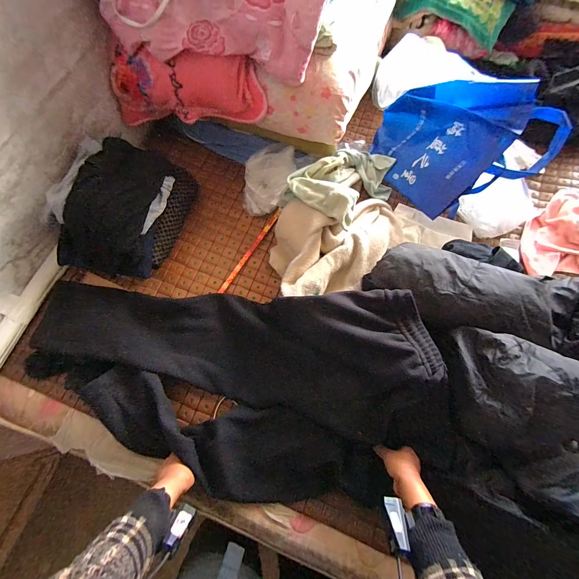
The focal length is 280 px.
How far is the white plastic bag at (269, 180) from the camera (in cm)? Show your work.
Edge pixels: (269, 145), (269, 213)
Physical size ≈ 20.0 cm
Size in the image = 213 - 145 = 68 px
Depth = focal length × physical size / size in the image = 280 × 20.0 / 68 = 82.4 cm
